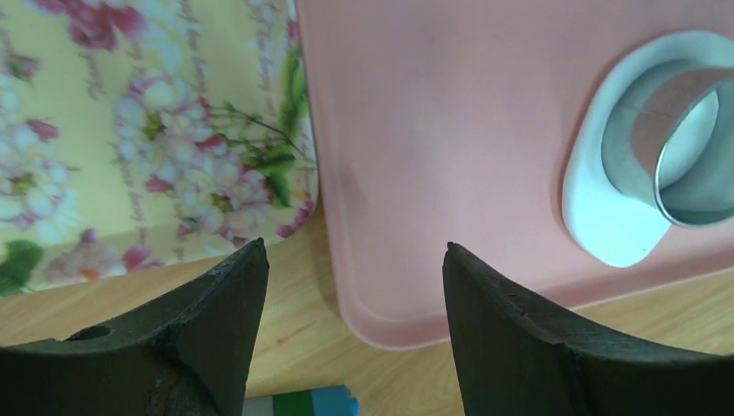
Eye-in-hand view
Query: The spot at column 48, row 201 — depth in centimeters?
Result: approx. 16.1 cm
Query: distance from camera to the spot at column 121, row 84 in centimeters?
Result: approx. 15.1 cm
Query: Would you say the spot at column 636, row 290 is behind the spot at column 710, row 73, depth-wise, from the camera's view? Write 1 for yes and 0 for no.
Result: 1
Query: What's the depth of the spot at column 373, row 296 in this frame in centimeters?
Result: approx. 21.3 cm
